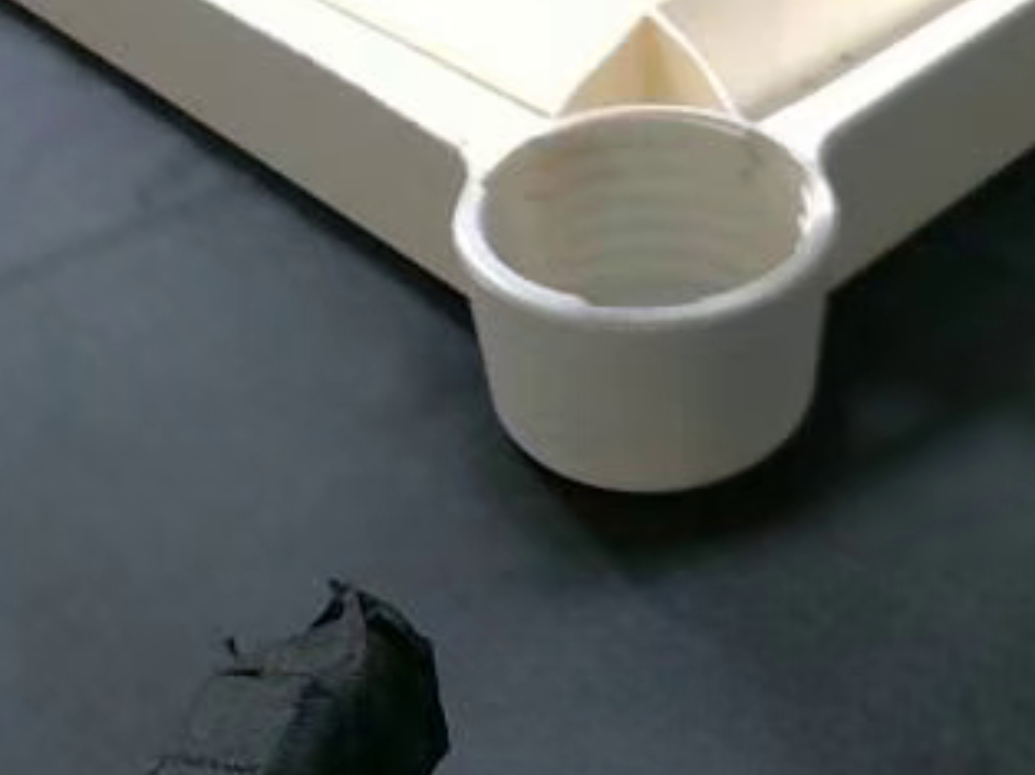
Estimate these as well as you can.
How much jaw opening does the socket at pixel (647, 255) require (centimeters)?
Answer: approx. 5.1 centimeters
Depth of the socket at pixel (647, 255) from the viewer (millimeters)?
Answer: approx. 220 millimeters
